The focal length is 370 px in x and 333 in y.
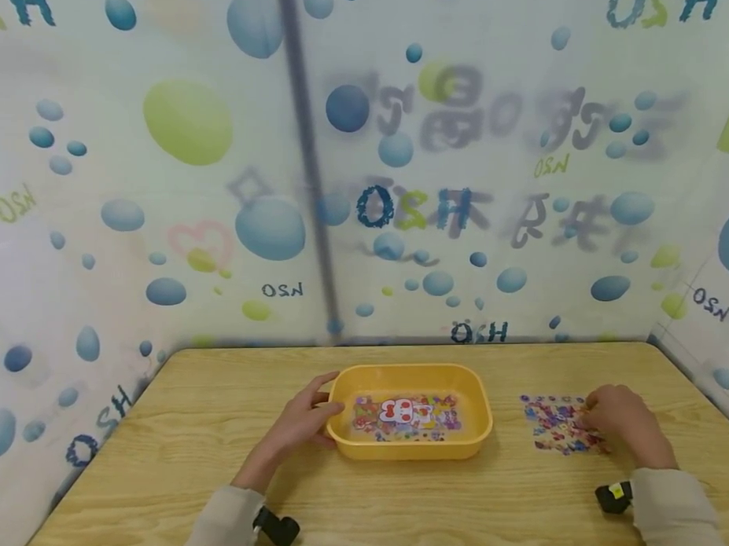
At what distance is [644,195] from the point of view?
1.937 feet

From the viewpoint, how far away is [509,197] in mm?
618

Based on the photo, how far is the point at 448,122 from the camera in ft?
1.859

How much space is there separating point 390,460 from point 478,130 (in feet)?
1.862

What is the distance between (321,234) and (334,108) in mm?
224

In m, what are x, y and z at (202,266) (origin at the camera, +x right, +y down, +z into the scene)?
(-0.296, -0.014, 0.701)

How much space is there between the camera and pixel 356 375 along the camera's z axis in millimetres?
632

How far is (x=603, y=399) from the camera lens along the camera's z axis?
529 mm

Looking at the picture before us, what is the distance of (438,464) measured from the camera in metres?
0.536

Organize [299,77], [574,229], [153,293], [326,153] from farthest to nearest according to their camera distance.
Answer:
[153,293] → [574,229] → [326,153] → [299,77]

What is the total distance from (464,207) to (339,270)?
26.1 cm

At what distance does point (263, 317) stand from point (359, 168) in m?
0.378

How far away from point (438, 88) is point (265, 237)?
0.382m

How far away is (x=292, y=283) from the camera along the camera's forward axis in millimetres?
715

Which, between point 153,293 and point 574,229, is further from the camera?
point 153,293

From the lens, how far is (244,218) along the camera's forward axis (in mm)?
634

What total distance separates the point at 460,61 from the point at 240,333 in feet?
2.182

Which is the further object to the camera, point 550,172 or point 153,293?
point 153,293

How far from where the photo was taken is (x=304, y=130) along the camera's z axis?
562 millimetres

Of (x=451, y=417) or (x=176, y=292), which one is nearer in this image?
(x=451, y=417)

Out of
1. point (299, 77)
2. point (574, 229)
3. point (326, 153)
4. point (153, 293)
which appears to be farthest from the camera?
point (153, 293)

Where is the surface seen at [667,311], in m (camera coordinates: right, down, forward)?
(0.593, 0.084, 0.704)

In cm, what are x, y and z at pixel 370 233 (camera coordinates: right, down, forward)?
(1.1, -8.0, 67.7)
